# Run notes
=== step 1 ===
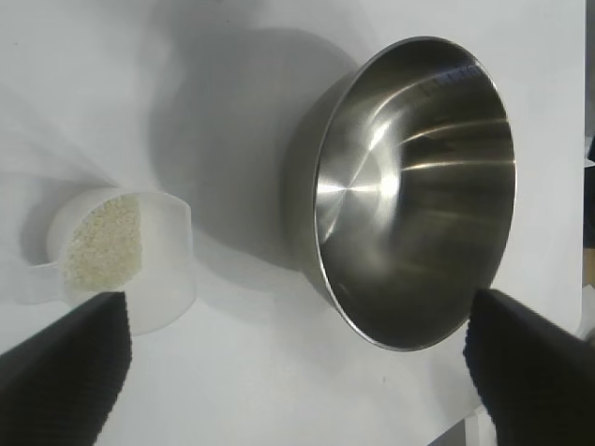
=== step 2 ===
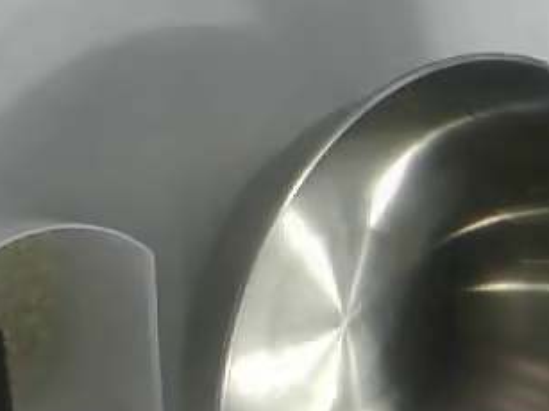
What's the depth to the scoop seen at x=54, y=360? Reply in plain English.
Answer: It's 0.308 m away.
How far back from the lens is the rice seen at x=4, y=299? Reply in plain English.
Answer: That's 0.306 m.
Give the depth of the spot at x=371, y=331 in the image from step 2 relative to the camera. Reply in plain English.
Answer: Its depth is about 0.408 m.
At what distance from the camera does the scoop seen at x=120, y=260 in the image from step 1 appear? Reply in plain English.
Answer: Somewhere near 0.284 m.
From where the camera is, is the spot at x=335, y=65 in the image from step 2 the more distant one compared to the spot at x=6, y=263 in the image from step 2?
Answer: yes
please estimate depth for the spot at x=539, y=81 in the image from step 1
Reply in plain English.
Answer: Roughly 0.614 m.
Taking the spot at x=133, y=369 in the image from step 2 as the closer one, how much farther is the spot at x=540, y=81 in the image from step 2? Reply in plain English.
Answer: About 0.053 m further away.
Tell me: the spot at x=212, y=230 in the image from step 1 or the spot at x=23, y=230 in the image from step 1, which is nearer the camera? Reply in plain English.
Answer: The nearer one is the spot at x=23, y=230 in the image from step 1.
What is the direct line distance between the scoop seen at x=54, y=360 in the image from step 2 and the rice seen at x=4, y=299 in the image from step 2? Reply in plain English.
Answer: roughly 0.025 m
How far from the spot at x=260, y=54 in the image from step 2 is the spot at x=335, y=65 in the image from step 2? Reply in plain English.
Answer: Somewhere around 0.038 m.
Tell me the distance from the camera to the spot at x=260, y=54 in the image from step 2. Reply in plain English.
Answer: Roughly 0.376 m from the viewpoint.
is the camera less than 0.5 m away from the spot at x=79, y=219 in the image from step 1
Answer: yes
